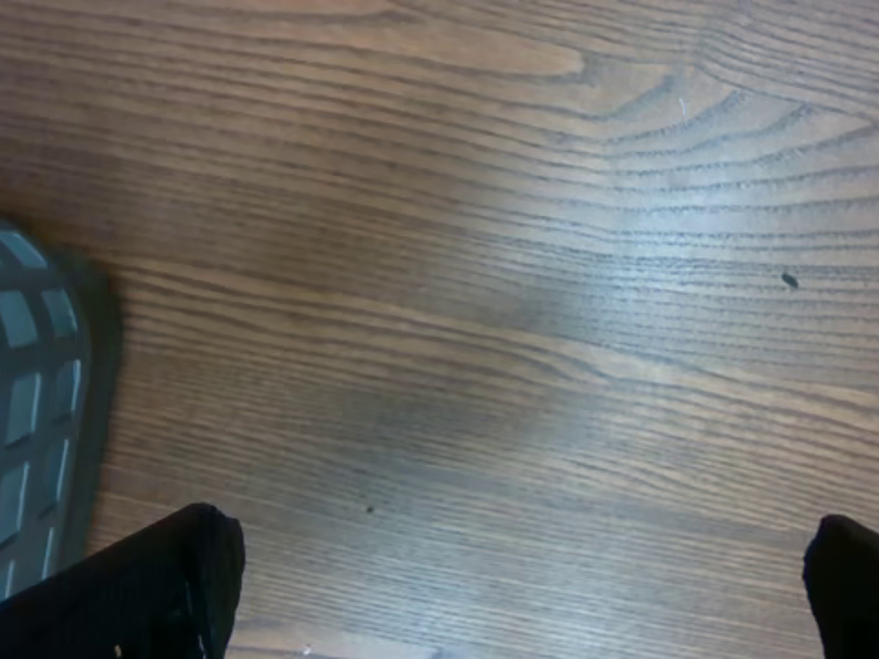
Input: By how much, and which way, is the grey basket located at (11, 328) off to the side of the gripper? No need to be exact. Tell me briefly.
Output: Maybe 16 centimetres left.
Input: How far must the jaws travel forward to reach the level of the grey basket located at (11, 328)? No need to be exact. Tell me briefly.
Output: Approximately 9 centimetres.
